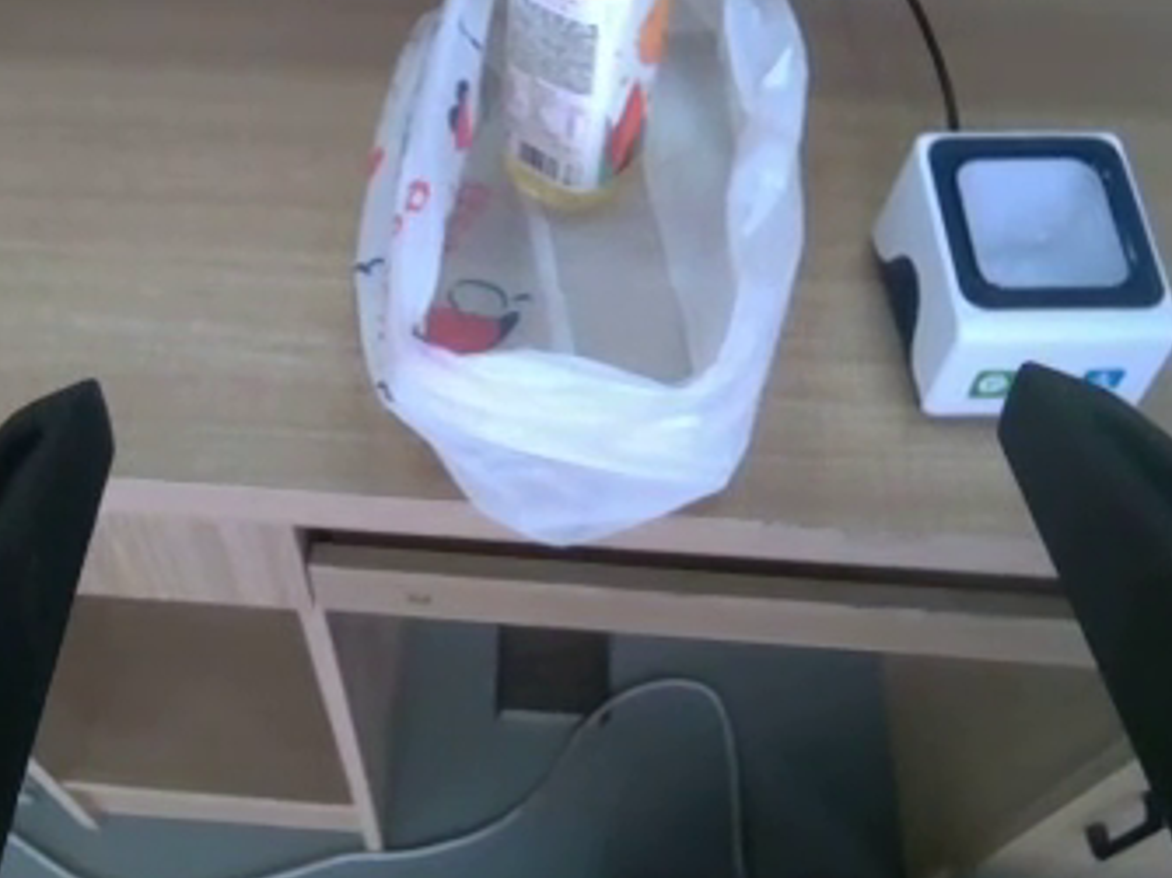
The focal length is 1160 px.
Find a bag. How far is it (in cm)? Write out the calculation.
Pixel: (589, 323)
Edges: (366, 210), (800, 221)
Size in the image = √((800 − 366)² + (221 − 210)²) = 434 px
Actual size ≈ 18.9 cm
Distance = focal length × actual size ÷ size in the image = 1160 × 18.9 ÷ 434 = 50.5 cm
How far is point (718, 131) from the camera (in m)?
0.58
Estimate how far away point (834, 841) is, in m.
1.10
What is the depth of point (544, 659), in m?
1.20
